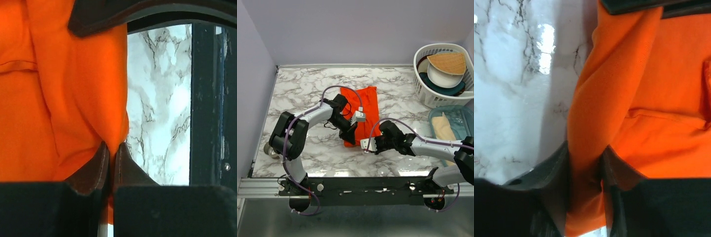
sideways offset of the fabric at pixel 34,98 from fingertips: left: 6.7 cm
axial distance tip to the fabric at pixel 34,98: 4.0 cm
